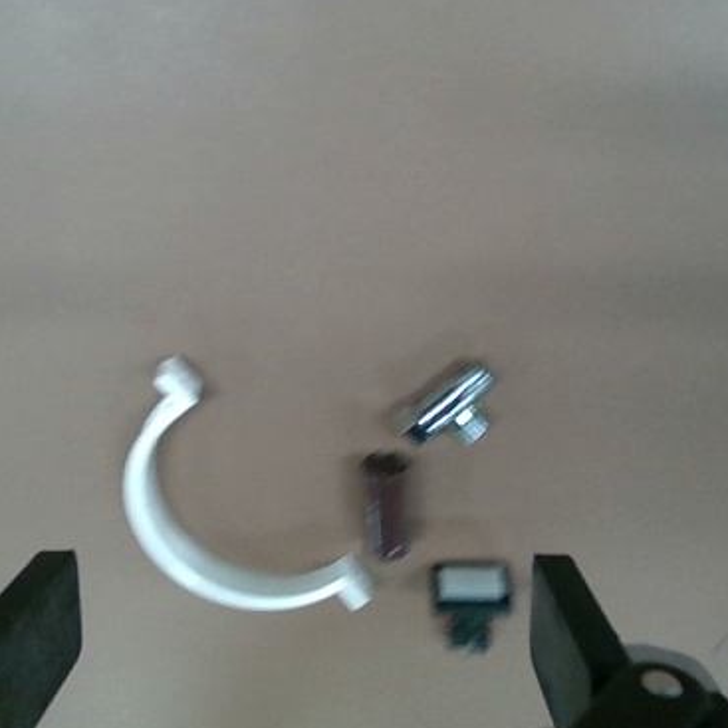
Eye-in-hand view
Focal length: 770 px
Question: Would cropping away the left half of the photo leave the white curved clip in it?
Answer: no

Question: If the white curved clip drifted to the right in the image and the brown cylinder at pixel column 383, row 467 didn't move, would the two get closer horizontally?
Answer: yes

